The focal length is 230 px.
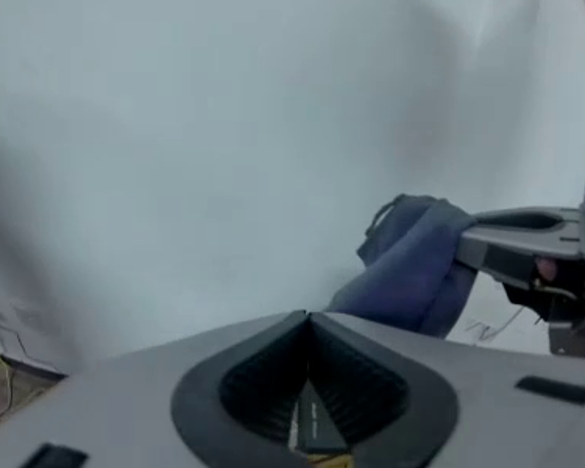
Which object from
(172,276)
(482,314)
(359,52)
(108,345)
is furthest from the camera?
(482,314)

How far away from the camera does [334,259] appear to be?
480 mm

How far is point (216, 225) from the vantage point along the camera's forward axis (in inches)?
14.86

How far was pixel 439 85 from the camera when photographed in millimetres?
321

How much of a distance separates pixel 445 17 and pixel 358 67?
0.206m

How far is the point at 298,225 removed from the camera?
1.357ft

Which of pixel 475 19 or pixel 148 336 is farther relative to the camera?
pixel 148 336

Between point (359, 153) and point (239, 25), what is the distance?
0.263 metres

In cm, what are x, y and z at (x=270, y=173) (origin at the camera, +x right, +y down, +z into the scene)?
(-3.4, -9.1, 35.0)

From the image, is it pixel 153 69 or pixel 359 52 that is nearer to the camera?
pixel 153 69

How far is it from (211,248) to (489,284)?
746 mm

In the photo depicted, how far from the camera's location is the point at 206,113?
0.281m

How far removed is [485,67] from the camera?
0.289m

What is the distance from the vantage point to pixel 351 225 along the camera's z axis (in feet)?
1.452

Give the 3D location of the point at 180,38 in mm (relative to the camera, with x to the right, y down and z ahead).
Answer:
(-147, -238, 219)

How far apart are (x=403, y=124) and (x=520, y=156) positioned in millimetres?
264

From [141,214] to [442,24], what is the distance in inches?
23.37

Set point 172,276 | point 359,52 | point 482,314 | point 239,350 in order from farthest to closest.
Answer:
point 482,314 → point 172,276 → point 359,52 → point 239,350

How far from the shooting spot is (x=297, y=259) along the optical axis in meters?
0.455

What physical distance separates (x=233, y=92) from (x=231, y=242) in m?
0.239

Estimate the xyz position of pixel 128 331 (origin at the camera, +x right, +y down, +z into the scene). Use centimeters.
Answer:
(-36.7, 22.9, 47.1)

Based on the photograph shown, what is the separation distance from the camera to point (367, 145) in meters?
0.359

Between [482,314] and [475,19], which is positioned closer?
[475,19]
